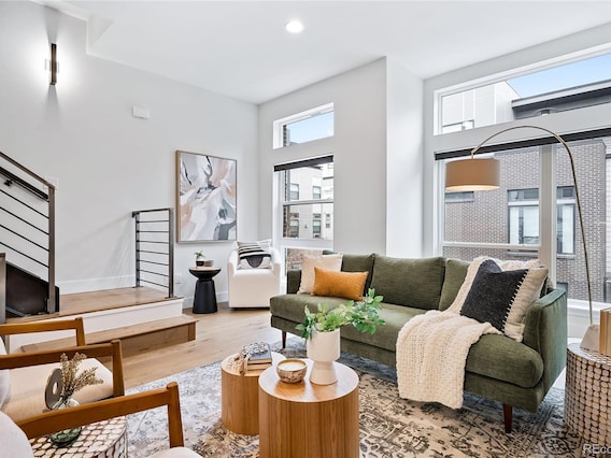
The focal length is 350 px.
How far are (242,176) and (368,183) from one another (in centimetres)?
215

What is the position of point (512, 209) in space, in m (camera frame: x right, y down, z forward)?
(2.22, -0.21, 3.76)

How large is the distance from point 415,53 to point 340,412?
372cm

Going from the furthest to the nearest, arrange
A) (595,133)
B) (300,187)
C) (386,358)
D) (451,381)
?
(300,187) → (595,133) → (386,358) → (451,381)

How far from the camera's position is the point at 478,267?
8.46 ft

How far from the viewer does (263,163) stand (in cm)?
559

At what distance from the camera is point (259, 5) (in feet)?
10.1

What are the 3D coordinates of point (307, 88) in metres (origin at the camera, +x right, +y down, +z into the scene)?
(0.02, -1.94, 4.89)

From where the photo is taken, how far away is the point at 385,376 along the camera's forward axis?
8.66ft

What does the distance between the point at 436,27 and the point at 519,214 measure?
207 centimetres

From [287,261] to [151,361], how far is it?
2.79 metres

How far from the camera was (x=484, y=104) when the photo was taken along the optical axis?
4008mm

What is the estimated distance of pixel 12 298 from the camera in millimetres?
2979

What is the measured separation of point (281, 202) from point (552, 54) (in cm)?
372

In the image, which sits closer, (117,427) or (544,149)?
(117,427)

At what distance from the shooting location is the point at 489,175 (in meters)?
2.63

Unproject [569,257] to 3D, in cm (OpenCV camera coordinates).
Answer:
(258, 28, 343)

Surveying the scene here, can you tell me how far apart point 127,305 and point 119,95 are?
2533 millimetres

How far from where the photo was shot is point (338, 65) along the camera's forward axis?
165 inches

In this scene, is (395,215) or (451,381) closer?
(451,381)

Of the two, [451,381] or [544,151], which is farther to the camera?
[544,151]

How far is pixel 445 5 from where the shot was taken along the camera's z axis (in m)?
3.03

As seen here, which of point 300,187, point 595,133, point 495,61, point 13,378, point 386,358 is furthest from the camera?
point 300,187
